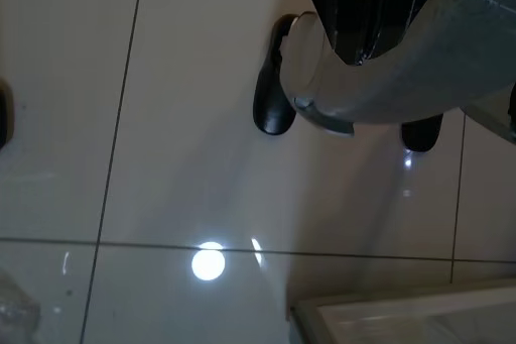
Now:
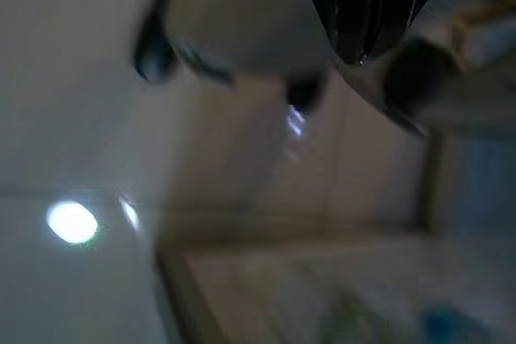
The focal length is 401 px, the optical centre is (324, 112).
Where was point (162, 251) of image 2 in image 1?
[293, 300]
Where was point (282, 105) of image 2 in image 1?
[397, 144]
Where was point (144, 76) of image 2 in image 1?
[264, 129]
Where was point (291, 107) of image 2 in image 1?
[407, 145]
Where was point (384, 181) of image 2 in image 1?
out of view
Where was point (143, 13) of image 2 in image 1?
[259, 71]
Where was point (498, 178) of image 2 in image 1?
out of view
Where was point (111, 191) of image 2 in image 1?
[243, 241]
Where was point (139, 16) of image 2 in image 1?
[256, 74]
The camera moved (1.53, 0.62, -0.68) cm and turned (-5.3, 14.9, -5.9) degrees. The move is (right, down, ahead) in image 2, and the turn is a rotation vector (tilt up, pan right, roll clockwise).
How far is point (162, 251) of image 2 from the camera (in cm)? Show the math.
Same point in image 1: (293, 300)
Lens distortion: small
Without the rotation = (293, 300) rotated by (5.3, -14.9, 5.9) degrees = (169, 257)
Disparity in x = 169 − 162 = 7 px, too small to triangulate
Estimated depth ≈ 60.0 cm
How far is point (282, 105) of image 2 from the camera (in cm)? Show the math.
Same point in image 1: (397, 144)
Lens distortion: small
Without the rotation = (397, 144) rotated by (5.3, -14.9, 5.9) degrees = (290, 108)
Disparity in x = 290 − 282 = 8 px, too small to triangulate
Estimated depth ≈ 69.3 cm
